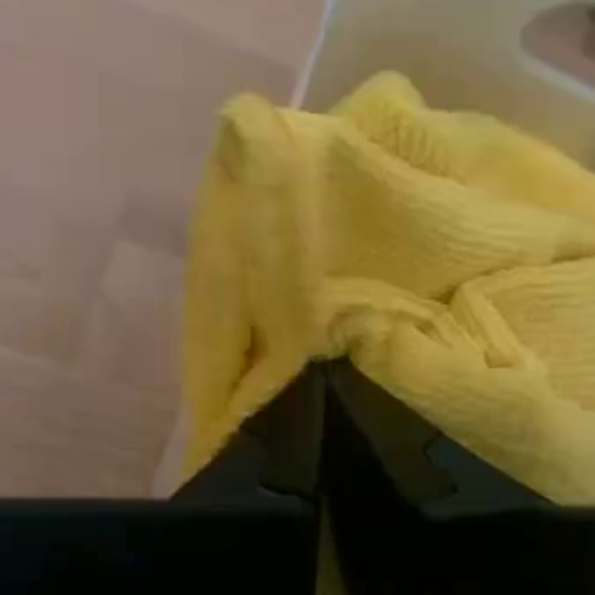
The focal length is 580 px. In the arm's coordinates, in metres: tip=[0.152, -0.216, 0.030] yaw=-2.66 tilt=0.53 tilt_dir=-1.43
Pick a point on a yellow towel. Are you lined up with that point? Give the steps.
Yellow towel: pixel (588, 328)
Spot straight below the gripper: (280, 372)
Gap right in the picture ≈ 0.050 m
Gap up in the picture ≈ 0.009 m
Picture right, in the arm's axes = (cos(yaw), sin(yaw)) = (cos(-2.66), sin(-2.66)) = (-0.886, -0.463)
Picture up, in the arm's axes = (-sin(yaw), cos(yaw)) = (0.463, -0.886)
Move = gap right * picture right + gap up * picture up = 0.050 * (-0.886, -0.463) + 0.009 * (0.463, -0.886) = (-0.040, -0.031) m
New position = tip + move = (0.152, -0.216) + (-0.040, -0.031) = (0.112, -0.247) m
Length of the move = sqrt((-0.040)^2 + (-0.031)^2) = 0.051 m
Lined up (within 0.02 m)? 0.051 >= 0.02, so no
